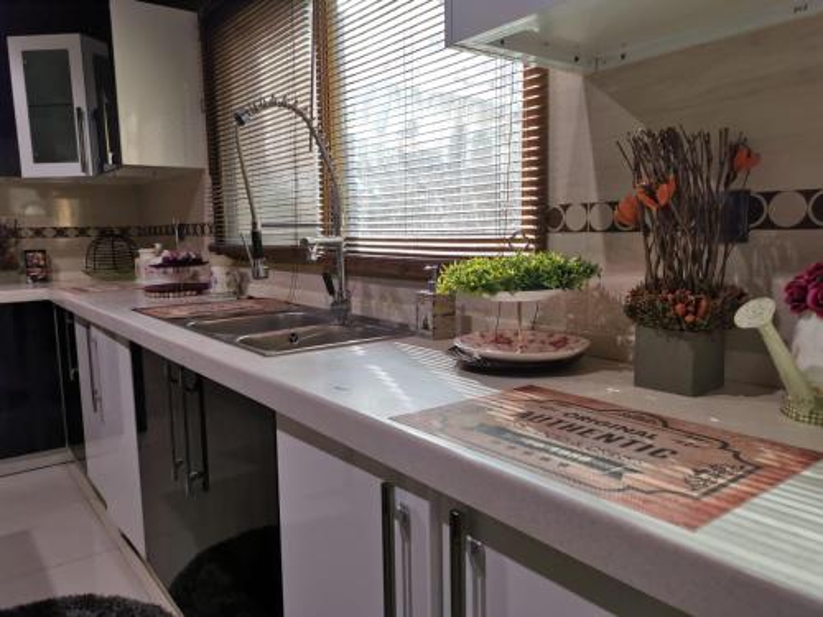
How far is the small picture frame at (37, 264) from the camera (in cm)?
328.3
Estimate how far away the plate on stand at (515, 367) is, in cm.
112.9
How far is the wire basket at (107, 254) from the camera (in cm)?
369.3
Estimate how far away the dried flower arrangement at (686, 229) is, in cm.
97.7
